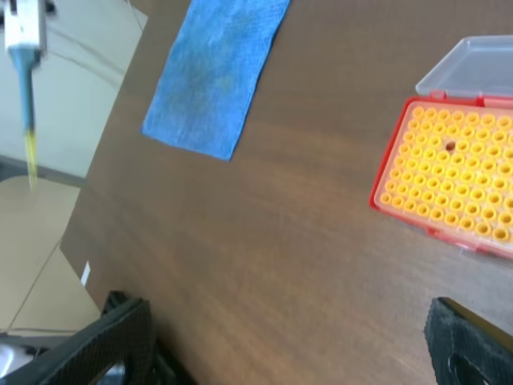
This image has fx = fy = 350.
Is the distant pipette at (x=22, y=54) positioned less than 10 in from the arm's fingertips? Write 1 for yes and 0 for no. 0
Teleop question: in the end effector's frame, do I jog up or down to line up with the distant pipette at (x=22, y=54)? Go up.
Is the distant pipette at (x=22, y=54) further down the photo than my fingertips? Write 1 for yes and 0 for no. 0.
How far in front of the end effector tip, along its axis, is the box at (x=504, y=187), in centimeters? Roughly 10.4 cm.
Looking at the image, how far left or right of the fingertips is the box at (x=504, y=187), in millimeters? Just about 120 mm right.
